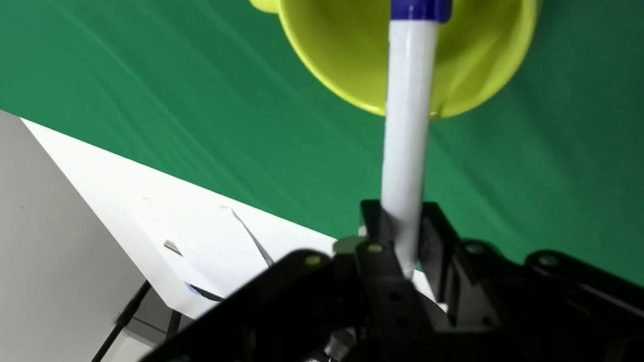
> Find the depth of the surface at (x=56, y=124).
568 mm
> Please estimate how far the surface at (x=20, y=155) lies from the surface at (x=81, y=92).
1079 mm
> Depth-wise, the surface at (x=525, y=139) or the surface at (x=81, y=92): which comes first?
the surface at (x=525, y=139)
